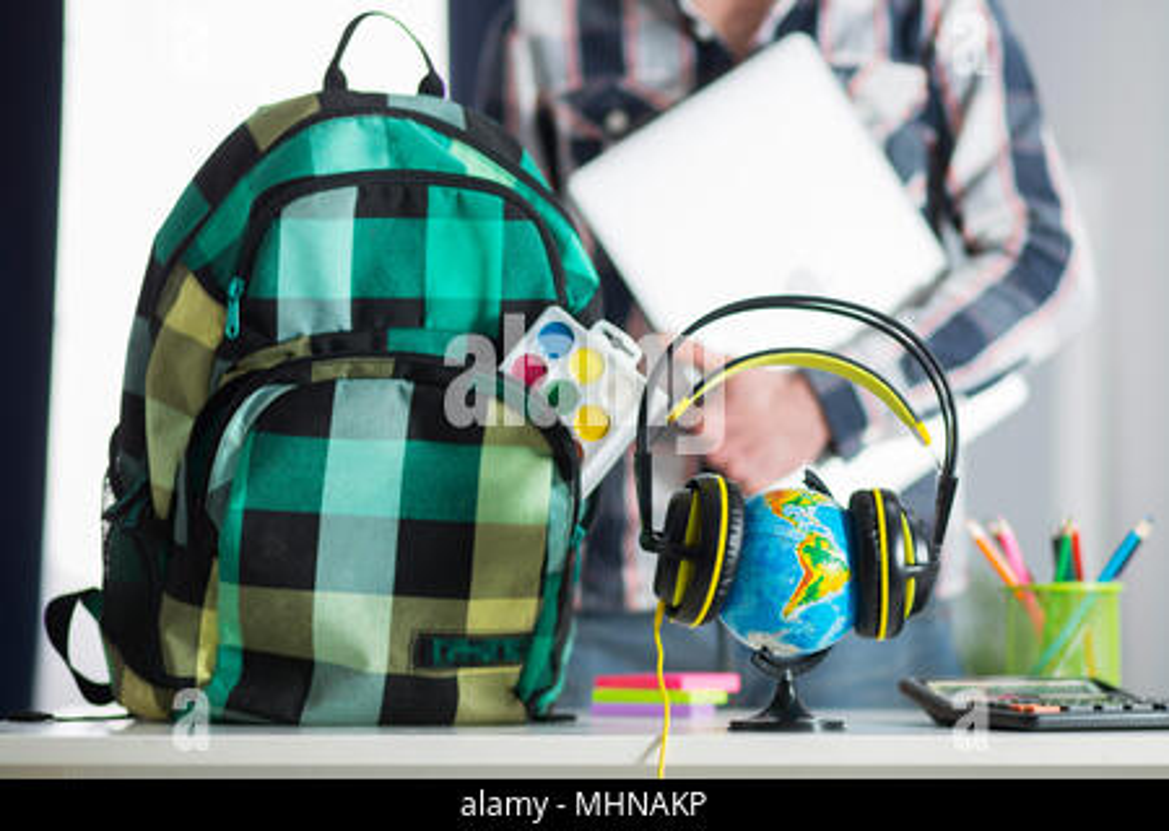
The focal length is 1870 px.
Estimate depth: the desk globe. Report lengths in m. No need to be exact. 1.1 m, roughly.
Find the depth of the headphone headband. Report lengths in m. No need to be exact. I'd say 1.2 m.
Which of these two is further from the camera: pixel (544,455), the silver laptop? Farther: the silver laptop
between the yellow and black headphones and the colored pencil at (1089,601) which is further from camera I think the colored pencil.
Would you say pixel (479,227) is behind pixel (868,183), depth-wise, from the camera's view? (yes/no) No.
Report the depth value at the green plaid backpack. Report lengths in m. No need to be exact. It's 1.3 m away.
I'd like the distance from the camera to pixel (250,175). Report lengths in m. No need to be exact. Roughly 1.3 m.
